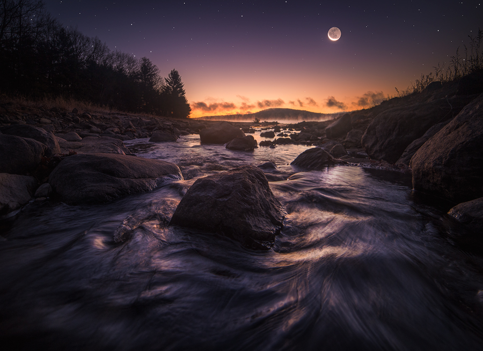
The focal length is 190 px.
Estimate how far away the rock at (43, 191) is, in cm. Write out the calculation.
Edges: (35, 190), (52, 190)
Physical size ≈ 25.8 cm
Size in the image = 52 - 35 = 17 px
Distance from the camera = focal length · physical size / size in the image = 190 · 25.8 / 17 = 288.4 cm
